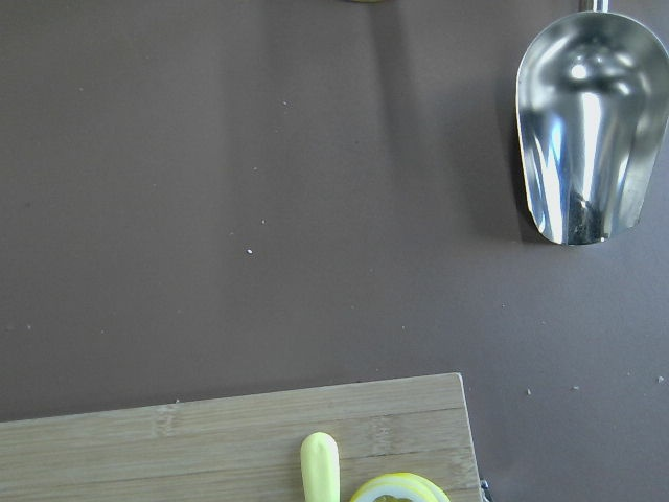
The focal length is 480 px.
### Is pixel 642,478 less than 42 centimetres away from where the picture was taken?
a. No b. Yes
b. Yes

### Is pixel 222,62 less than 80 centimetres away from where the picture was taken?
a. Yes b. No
a. Yes

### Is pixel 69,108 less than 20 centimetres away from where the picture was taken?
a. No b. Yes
a. No

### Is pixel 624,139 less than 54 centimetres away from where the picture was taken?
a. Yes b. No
a. Yes

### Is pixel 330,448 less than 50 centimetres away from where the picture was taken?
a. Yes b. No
a. Yes

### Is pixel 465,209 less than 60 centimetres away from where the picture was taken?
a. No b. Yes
b. Yes

